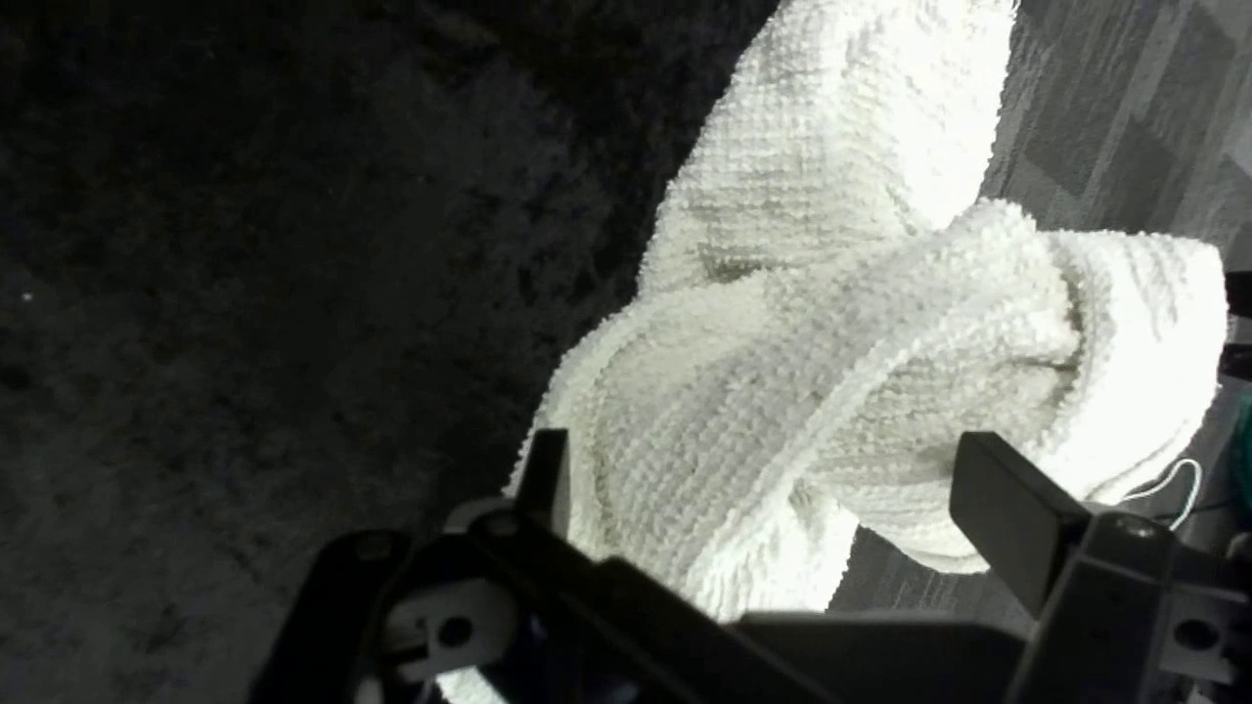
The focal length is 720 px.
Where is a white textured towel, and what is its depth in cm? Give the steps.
Location: (763, 363)
Edge pixels: (665, 198), (1146, 483)
Size in the image = √((1146 − 665)² + (483 − 198)²) = 559 px
Real size ≈ 13.9 cm
Distance = focal length × real size ÷ size in the image = 720 × 13.9 ÷ 559 = 17.9 cm
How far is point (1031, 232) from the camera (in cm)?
17.1
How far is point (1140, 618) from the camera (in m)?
0.087
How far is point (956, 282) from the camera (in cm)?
16.4
